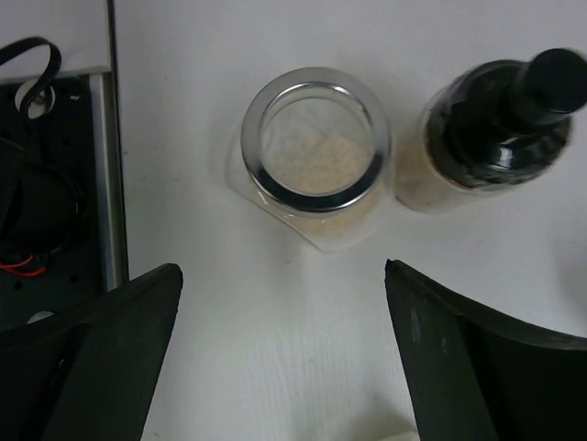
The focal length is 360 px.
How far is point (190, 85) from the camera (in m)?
0.272
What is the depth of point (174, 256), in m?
0.260
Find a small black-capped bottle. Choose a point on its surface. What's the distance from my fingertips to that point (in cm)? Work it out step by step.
Where the fingertips would meet: pixel (282, 270), depth ≈ 14.9 cm
Small black-capped bottle: pixel (496, 129), depth ≈ 15.0 cm
Ahead = object depth − fingertip depth = 15.0 − 14.9 = 0.1 cm
Right of the fingertips ≈ 8.9 cm
Down from the fingertips ≈ -5.8 cm
Total distance = √(ahead² + right² + down²) = √(0.1² + 8.9² + (-5.8)²) = 10.6 cm
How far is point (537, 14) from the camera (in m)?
0.271
